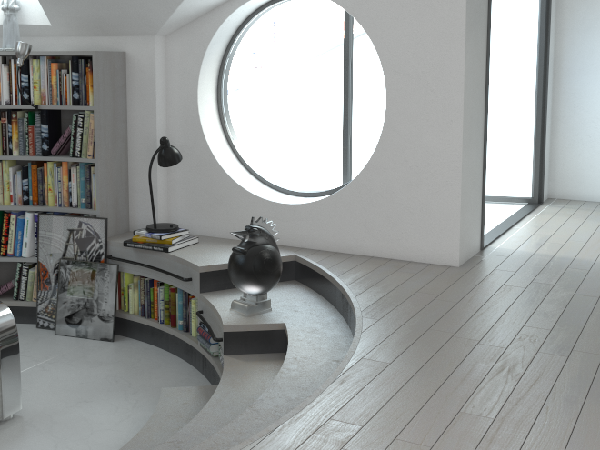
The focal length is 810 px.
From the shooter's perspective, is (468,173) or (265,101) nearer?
(468,173)

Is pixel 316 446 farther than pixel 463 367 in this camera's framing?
No

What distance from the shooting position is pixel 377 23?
510 centimetres

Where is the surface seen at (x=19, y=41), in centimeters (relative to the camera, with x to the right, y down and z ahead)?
(-208, -136, 585)

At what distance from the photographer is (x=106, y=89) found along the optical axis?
18.8 ft

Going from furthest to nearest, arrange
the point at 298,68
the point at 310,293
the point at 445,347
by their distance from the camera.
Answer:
the point at 298,68 > the point at 310,293 > the point at 445,347

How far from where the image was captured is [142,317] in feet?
18.9

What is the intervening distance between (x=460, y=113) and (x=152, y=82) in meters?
2.28

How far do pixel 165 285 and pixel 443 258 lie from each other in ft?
6.17

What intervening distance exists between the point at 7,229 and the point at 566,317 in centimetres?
404

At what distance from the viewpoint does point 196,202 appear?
5.99m

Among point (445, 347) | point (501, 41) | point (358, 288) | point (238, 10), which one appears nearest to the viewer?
point (445, 347)

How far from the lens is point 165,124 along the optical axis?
5971mm

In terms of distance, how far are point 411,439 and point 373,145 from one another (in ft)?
131

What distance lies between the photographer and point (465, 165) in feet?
16.7

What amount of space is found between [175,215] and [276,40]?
103ft

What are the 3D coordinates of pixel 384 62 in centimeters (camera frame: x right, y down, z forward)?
(54, -105, 513)

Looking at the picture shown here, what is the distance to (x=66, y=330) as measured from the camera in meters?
5.89

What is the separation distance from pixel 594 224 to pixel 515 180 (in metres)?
22.9

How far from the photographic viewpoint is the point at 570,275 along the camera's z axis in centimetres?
498

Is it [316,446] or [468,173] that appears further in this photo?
[468,173]

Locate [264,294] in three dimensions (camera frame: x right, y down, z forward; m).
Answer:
(-0.21, 0.40, 4.75)

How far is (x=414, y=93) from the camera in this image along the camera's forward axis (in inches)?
200
